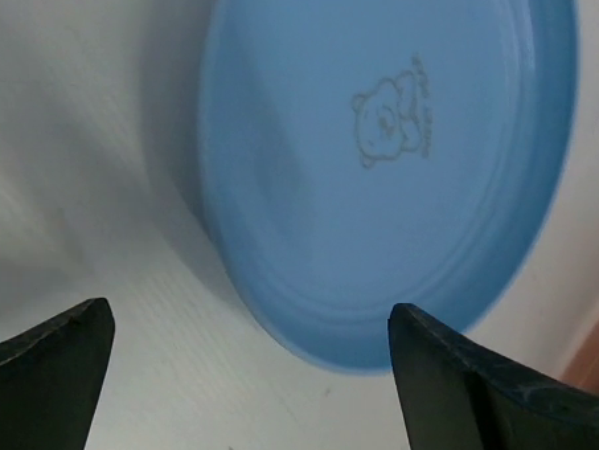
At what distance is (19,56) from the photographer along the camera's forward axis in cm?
13.7

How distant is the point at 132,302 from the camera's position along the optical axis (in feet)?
0.558

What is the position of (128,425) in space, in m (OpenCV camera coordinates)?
(-0.061, 0.072, 0.178)

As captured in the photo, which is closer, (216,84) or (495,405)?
(495,405)

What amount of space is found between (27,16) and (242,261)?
0.097m

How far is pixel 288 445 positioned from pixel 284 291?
0.260ft

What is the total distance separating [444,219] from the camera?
0.252 metres

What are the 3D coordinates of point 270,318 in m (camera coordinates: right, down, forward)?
(-0.010, 0.031, 0.173)

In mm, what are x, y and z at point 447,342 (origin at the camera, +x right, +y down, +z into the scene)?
(31, 25, 109)

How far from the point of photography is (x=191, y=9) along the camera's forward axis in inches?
6.44

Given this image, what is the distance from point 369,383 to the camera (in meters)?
0.254

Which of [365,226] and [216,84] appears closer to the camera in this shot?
[216,84]

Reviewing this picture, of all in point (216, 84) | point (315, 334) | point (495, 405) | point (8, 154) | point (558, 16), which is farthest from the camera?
point (558, 16)

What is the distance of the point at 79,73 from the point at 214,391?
0.123 m

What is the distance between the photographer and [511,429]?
0.246 ft

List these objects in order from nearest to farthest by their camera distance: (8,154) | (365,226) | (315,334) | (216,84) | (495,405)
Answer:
(495,405) < (8,154) < (216,84) < (315,334) < (365,226)

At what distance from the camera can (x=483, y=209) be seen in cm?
26.5

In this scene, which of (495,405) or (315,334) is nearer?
(495,405)

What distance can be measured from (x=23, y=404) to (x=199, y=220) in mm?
94

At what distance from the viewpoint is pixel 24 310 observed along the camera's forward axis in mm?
149

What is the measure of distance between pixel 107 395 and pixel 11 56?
0.360 feet

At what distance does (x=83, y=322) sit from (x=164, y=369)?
0.208 feet

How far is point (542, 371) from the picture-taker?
363 millimetres
